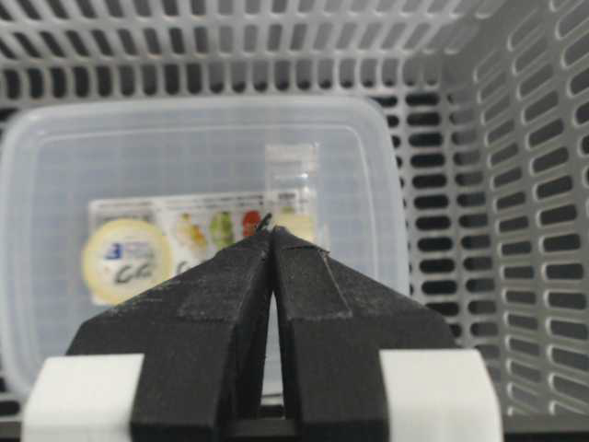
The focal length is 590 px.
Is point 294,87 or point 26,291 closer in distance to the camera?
point 26,291

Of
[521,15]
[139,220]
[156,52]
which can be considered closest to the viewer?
[139,220]

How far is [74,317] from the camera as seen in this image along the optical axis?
0.982 feet

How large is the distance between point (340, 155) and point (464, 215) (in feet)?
0.436

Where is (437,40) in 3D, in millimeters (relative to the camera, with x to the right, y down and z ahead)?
(103, -118, 393)

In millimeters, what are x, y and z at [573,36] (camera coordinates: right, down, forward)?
(150, -94, 301)

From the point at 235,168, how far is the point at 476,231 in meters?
0.182

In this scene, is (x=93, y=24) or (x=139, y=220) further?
(x=93, y=24)

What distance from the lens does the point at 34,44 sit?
14.26 inches

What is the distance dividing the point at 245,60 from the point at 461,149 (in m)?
0.162

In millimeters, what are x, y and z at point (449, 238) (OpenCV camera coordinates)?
(114, 15, 403)

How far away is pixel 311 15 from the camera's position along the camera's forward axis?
1.173ft

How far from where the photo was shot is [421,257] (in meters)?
0.395

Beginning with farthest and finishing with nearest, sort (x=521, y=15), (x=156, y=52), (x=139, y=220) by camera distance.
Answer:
(x=156, y=52)
(x=521, y=15)
(x=139, y=220)

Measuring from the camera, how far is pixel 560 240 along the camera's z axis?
1.081 ft

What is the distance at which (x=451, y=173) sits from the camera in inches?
16.01

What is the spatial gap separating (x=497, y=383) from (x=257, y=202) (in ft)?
0.673

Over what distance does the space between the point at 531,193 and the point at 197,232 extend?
197 mm

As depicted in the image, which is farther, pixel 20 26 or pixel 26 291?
pixel 20 26

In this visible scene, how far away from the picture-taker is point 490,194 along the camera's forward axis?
0.389 metres

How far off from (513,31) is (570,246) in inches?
5.17

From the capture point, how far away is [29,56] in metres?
0.378

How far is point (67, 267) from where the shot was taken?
301 millimetres
